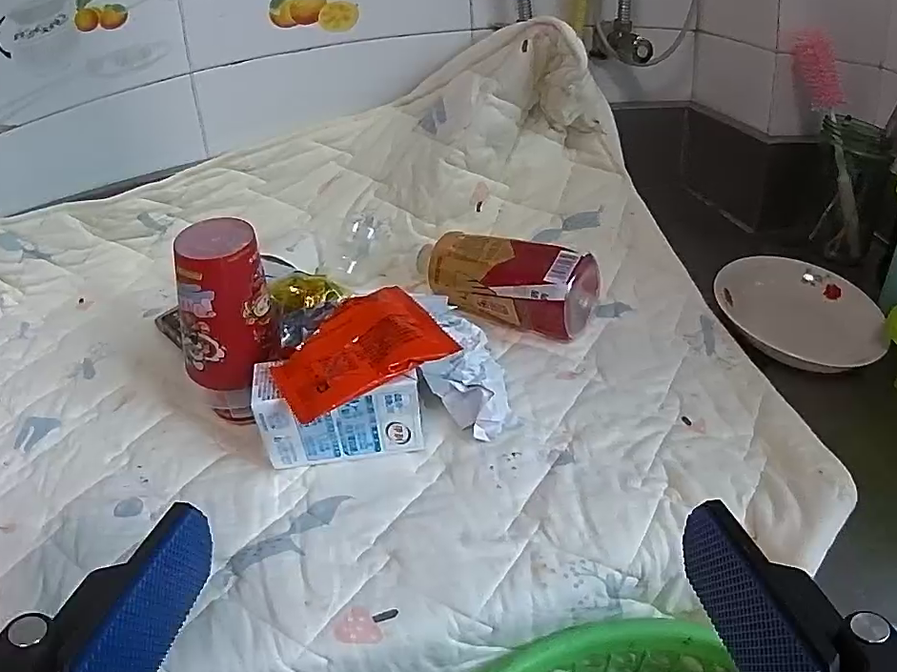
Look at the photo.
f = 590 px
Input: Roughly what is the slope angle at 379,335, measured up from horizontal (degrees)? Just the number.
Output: 21
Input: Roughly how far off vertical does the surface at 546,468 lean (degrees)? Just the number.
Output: 90
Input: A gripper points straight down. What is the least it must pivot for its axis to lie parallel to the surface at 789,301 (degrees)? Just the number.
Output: 80
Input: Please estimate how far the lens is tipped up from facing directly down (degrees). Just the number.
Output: 53
